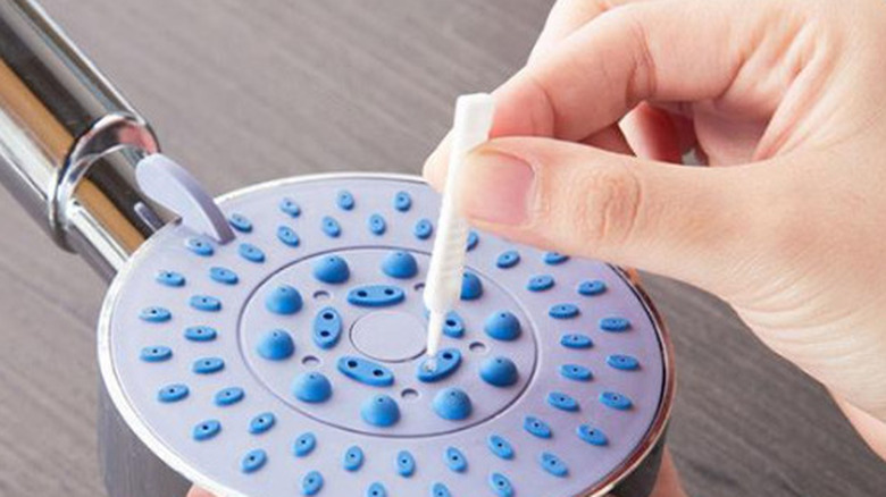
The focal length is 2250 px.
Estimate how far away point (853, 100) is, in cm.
42.9
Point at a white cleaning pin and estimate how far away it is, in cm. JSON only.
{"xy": [449, 218], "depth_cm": 40.3}
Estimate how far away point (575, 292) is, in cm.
43.2
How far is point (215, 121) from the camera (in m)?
0.575
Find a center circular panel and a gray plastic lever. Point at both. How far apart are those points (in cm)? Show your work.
Center circular panel: pixel (379, 343), depth ≈ 41.6 cm
Gray plastic lever: pixel (182, 196), depth ≈ 43.4 cm
Offset in the image plane ≈ 4.7 cm
Depth offset = 43.4 − 41.6 = 1.8 cm
Straight-line distance = √(offset in the image plane² + depth offset²) = √(4.7² + 1.8²) = 5.0 cm
